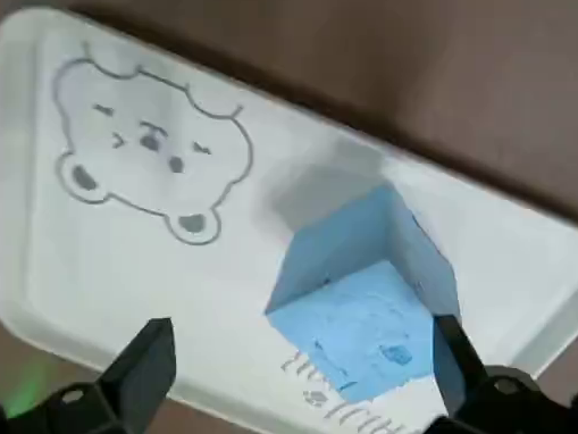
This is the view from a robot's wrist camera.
Prompt: Estimate depth: the blue foam block at (365, 328). Measure in mm. No need to be exact. Tell me briefly.
Response: It's roughly 165 mm from the lens.

Prompt: In the picture from the camera on the wrist, what's the up/down difference between the blue foam block at (365, 328) and the gripper's direction line (mm)? No need to be exact. Tell me briefly.
Response: You need 8 mm down.

